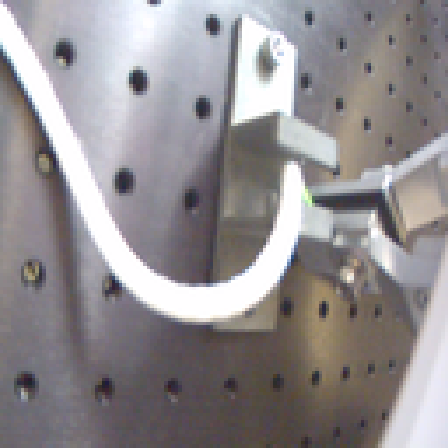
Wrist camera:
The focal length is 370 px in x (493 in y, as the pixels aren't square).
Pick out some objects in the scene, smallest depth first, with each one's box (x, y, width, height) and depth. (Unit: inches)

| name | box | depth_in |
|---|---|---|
| metal screw | [21, 259, 25, 28] | 4.1 |
| metal screw | [35, 150, 21, 25] | 4.3 |
| silver metal bracket | [214, 18, 122, 314] | 4.4 |
| metal screw | [262, 32, 25, 38] | 5.3 |

